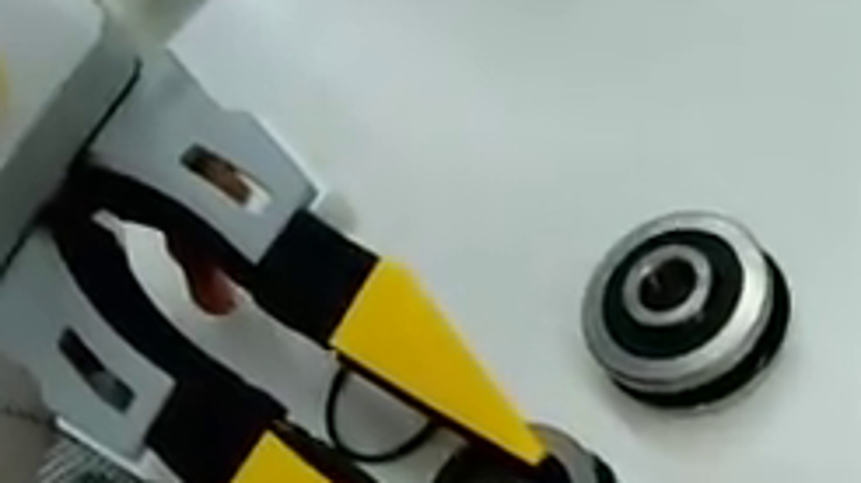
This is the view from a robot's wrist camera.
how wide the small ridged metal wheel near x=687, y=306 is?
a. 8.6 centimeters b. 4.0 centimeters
b.
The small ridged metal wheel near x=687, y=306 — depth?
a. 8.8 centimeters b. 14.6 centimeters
b.
